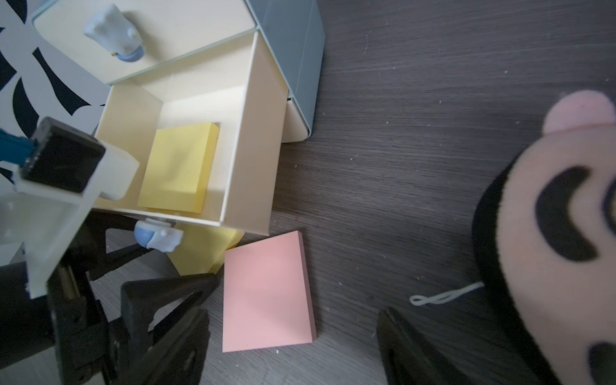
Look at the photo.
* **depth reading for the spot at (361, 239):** 17.1 cm.
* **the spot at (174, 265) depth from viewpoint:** 21.9 cm.
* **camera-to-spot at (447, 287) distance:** 13.9 cm.
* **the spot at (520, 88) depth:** 16.5 cm.
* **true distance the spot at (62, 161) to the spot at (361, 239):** 19.1 cm.
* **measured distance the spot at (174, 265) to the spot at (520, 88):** 33.2 cm.
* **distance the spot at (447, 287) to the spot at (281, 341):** 11.8 cm.
